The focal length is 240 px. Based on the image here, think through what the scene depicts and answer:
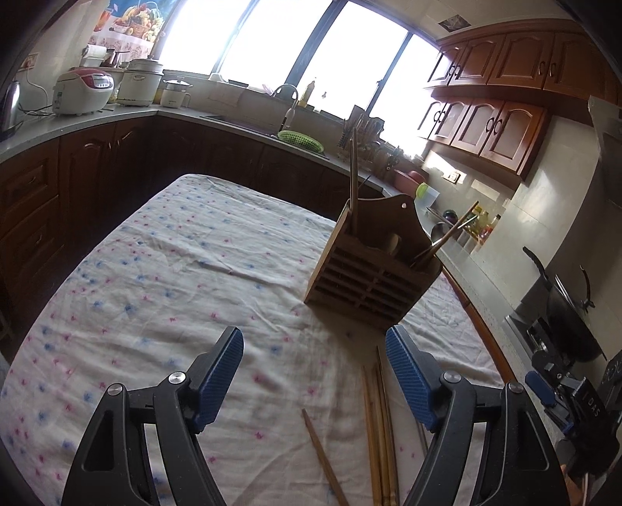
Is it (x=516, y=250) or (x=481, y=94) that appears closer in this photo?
(x=516, y=250)

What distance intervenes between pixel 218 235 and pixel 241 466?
32.6 centimetres

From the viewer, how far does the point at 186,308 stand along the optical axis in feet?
0.761

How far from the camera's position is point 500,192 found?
103.9cm

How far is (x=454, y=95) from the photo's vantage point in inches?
45.03

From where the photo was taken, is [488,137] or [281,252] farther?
[488,137]

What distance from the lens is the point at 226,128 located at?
1.049 meters

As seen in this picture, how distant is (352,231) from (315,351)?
0.486ft

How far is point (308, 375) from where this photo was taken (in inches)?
9.35

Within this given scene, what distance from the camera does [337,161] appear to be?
53.77 inches

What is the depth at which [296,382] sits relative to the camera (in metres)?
0.224

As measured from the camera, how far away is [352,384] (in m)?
0.249

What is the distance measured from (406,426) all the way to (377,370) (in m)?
0.085

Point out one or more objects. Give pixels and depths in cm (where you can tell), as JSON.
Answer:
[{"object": "green basket", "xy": [301, 140], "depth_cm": 123.2}, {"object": "cloth-covered table", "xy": [156, 273], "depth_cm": 24.6}, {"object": "wok", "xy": [572, 311]}, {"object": "wooden slatted utensil holder", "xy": [373, 269], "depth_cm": 29.2}]

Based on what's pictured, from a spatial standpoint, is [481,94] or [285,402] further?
[481,94]

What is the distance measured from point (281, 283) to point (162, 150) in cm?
130.7

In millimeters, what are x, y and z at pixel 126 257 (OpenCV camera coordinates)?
(-241, -11, 236)

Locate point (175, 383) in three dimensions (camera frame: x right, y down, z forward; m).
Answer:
(-0.048, 0.040, 0.065)
